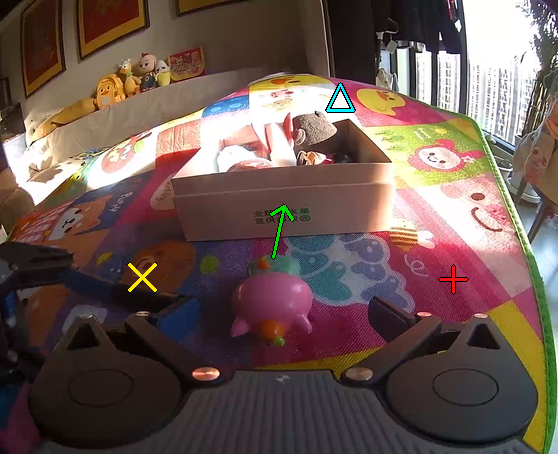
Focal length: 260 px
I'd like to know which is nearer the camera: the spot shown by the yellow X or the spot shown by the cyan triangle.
The spot shown by the yellow X is the nearer one.
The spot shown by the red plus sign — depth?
The depth is 174 mm.
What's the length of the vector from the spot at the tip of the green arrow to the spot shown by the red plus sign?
It comes to 156 mm.
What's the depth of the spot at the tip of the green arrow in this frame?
It's 222 mm away.
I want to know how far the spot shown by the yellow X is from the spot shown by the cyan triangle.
They're about 491 mm apart.
